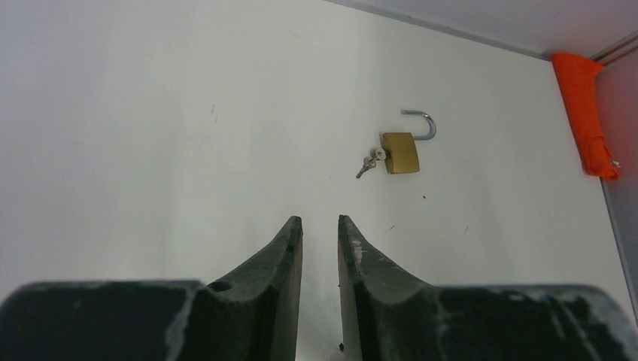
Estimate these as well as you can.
Work out how far the spot at pixel x=309, y=290 is from the camera's viewpoint.
1. 42.6 centimeters
2. 69.7 centimeters
1.
How much more distant than the spot at pixel x=308, y=165 is the spot at pixel x=508, y=103?
1. 17.6 centimeters
2. 11.3 centimeters
1.
Does the spot at pixel x=392, y=268 lie farther from the camera than the spot at pixel x=314, y=325?
1. No
2. Yes
1.
Tell me the distance between the spot at pixel x=508, y=103 and the spot at pixel x=314, y=325.
1. 21.2 centimeters
2. 34.6 centimeters
3. 13.0 centimeters
4. 56.5 centimeters
4.
How long would a straight line from the spot at pixel x=392, y=268 to the spot at pixel x=83, y=47 be?
1. 23.4 centimeters
2. 50.6 centimeters
2.
Tell me how far into the scene the spot at pixel x=83, y=47 sits, measured from the camera.
1. 41.7 centimeters
2. 4.7 centimeters
3. 20.2 centimeters
4. 9.8 centimeters
1.
